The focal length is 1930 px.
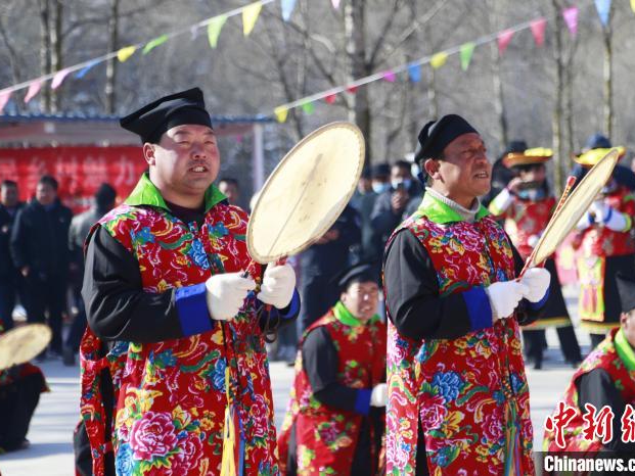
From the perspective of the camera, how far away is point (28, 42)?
49.8 metres

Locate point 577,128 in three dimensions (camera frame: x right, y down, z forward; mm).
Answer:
(9028, -3821, 67040)

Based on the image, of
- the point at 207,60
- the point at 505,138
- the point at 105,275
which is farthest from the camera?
the point at 207,60

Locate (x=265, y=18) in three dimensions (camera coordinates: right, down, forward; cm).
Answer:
(-99, -416, 3654)

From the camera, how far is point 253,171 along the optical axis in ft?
74.2

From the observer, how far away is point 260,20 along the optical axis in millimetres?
37891

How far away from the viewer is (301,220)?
5478 mm

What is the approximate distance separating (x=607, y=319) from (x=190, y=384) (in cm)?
912

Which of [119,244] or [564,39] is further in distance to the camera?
[564,39]

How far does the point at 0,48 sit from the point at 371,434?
40.5 m

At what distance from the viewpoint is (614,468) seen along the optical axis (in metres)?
8.22

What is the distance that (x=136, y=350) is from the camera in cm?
570

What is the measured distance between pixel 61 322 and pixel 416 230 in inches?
458

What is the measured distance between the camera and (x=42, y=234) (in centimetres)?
1716

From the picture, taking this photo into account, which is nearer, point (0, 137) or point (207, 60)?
point (0, 137)

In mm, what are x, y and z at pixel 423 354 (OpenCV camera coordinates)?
(354, 390, 6419)

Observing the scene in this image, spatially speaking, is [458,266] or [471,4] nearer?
[458,266]

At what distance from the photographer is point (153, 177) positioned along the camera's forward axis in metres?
5.94

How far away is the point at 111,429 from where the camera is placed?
5902 mm

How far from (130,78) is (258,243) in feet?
166

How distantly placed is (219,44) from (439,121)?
156ft

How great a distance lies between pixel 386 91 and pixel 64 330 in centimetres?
3196

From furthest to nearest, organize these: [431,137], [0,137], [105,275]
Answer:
[0,137], [431,137], [105,275]
